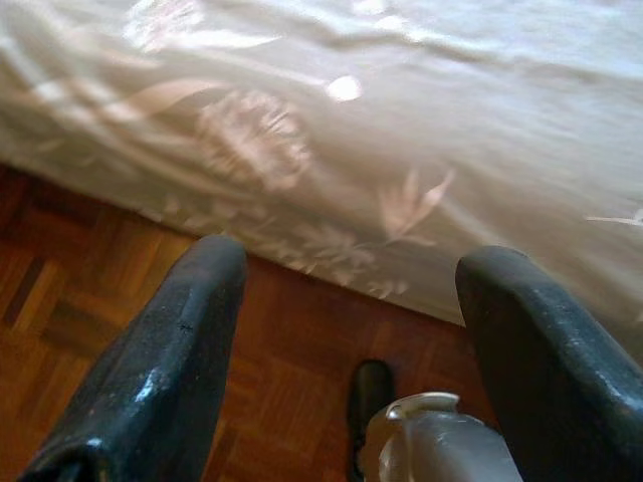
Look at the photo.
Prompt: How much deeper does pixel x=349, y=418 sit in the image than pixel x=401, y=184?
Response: 359 mm

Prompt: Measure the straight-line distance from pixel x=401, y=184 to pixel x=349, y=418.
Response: 486 mm

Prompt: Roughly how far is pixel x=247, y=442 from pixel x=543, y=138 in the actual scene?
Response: 623 mm

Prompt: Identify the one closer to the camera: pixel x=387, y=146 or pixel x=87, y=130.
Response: pixel x=387, y=146

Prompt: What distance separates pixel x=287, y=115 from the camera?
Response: 292 mm

